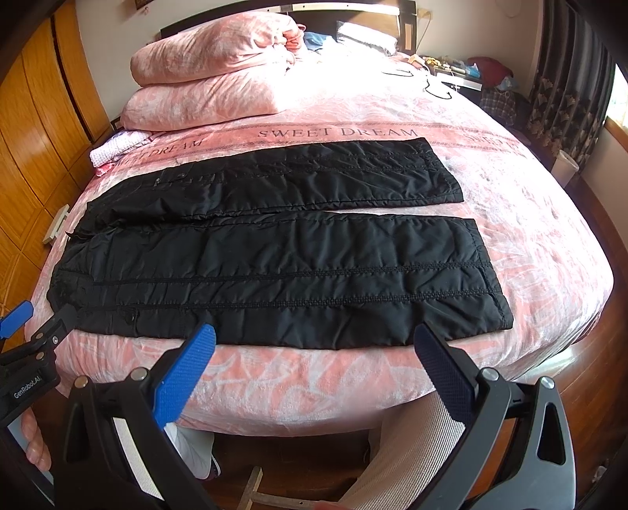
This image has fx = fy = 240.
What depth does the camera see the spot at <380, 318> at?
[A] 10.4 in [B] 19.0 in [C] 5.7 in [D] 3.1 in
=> [A]
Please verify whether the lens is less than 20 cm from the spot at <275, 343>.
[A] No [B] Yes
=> [A]
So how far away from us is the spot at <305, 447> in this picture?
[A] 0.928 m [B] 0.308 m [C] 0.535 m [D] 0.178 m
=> [C]
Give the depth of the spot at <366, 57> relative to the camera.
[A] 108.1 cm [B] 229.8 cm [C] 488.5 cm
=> [A]
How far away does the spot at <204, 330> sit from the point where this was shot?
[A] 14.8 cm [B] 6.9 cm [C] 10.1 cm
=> [C]
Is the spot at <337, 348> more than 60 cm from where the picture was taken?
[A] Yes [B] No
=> [B]
